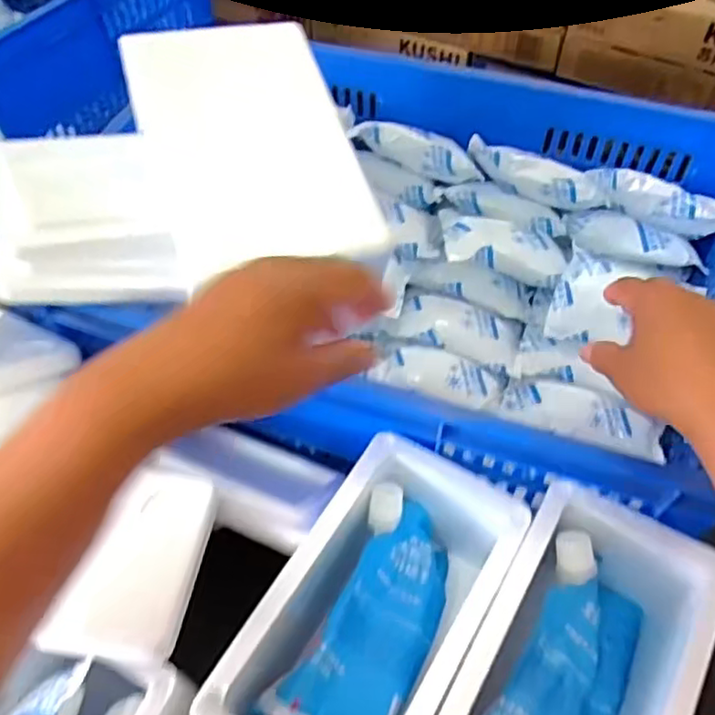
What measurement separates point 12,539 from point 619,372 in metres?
0.351

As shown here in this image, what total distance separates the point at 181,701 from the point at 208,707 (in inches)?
0.75

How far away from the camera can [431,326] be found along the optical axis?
63.6cm

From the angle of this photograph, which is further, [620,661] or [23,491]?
[620,661]

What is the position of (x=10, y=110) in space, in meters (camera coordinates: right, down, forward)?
(-0.421, -0.299, 0.789)

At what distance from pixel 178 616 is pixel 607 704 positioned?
0.302 m

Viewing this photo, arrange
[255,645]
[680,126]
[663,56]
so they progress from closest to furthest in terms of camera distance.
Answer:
[255,645] → [680,126] → [663,56]

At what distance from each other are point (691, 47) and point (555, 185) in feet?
0.993

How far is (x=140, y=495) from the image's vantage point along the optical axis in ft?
1.476

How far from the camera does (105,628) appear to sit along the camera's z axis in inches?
14.75

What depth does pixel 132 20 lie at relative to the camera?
0.863 meters

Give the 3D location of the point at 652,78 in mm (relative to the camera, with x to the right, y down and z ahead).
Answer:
(366, -346, 807)

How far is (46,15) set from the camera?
75.9cm

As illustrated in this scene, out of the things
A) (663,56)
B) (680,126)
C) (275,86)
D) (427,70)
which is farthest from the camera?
(663,56)

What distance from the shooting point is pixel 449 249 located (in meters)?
0.639

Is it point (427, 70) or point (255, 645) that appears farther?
point (427, 70)

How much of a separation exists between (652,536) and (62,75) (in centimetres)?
83.7

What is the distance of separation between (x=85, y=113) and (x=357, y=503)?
27.52 inches

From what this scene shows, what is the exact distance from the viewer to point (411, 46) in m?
0.953

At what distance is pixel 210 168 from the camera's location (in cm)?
51.3

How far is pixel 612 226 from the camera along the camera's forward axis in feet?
2.158

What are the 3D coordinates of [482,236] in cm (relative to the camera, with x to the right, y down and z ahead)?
(12.3, -11.9, 63.9)

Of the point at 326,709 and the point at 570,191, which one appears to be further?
the point at 570,191
